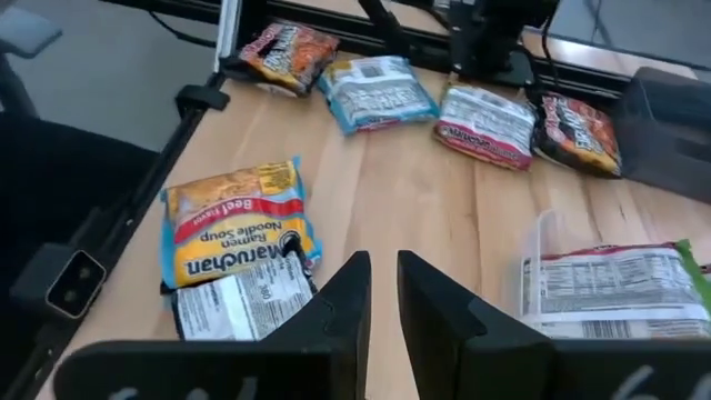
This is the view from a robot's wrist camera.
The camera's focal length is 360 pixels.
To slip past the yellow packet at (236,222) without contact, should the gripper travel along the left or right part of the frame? right
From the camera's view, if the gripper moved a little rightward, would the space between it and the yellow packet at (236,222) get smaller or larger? larger
